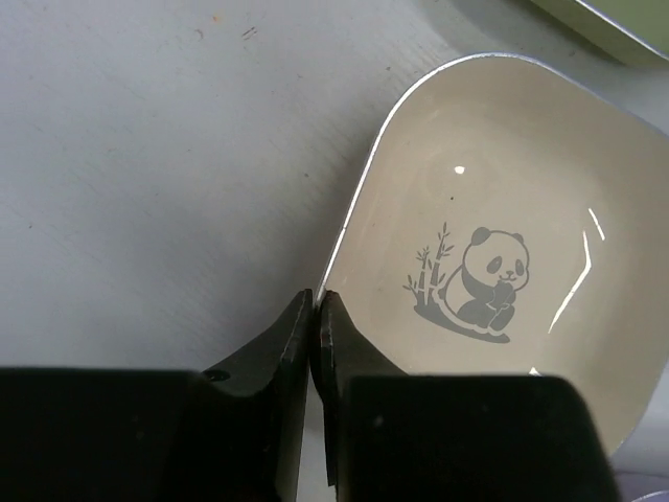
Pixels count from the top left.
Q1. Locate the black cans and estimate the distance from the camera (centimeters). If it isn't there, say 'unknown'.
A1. unknown

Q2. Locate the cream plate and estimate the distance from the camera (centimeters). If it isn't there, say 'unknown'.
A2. x=502, y=208, 17.8 cm

